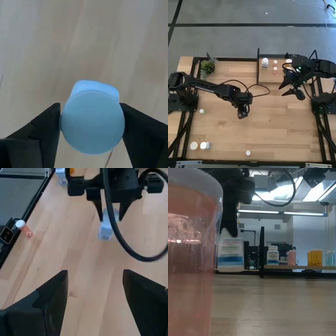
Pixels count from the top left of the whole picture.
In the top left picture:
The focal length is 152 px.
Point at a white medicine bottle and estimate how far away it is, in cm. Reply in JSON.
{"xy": [92, 122], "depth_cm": 9.3}
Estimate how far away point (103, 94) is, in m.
0.09
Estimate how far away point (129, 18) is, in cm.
20.2
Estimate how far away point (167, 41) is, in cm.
21.1
